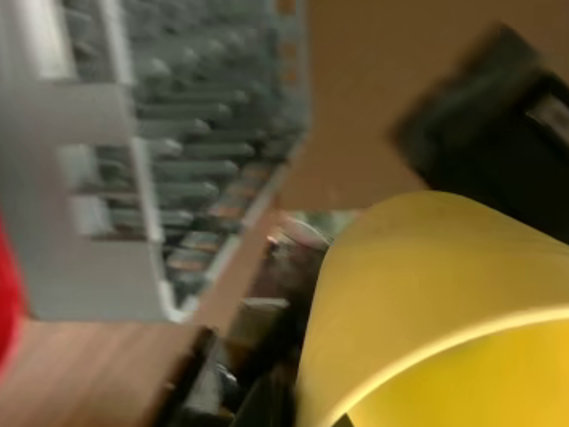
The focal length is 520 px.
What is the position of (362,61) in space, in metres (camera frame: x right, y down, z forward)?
(0.126, -0.247, 0.842)

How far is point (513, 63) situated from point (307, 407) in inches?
6.12

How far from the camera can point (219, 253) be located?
1.406ft

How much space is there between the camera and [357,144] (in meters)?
0.911

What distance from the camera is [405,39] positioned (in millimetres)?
816

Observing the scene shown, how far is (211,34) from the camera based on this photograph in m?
0.595

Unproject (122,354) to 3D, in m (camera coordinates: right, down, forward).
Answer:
(-0.145, 0.126, 0.465)

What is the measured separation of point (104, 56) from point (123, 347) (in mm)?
287

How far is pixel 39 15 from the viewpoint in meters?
0.269

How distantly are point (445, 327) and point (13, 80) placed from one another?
28.9 centimetres

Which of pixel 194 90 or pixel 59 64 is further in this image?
pixel 194 90

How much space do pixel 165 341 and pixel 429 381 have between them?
461mm

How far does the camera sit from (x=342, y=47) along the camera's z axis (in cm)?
83.6

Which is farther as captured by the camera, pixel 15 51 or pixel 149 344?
pixel 149 344

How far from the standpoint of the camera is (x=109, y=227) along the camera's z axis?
321 mm

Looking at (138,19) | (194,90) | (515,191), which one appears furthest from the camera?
(194,90)

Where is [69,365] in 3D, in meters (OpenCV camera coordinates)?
(-0.162, 0.115, 0.393)

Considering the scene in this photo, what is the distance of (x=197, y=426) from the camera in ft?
1.723

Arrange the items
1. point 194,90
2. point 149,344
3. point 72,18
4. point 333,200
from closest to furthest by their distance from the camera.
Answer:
1. point 72,18
2. point 149,344
3. point 194,90
4. point 333,200

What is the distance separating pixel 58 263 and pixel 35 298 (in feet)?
0.118

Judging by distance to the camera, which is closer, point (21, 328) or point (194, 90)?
point (21, 328)

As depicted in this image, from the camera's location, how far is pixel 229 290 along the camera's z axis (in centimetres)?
73.6

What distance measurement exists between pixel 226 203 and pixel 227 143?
0.062 meters
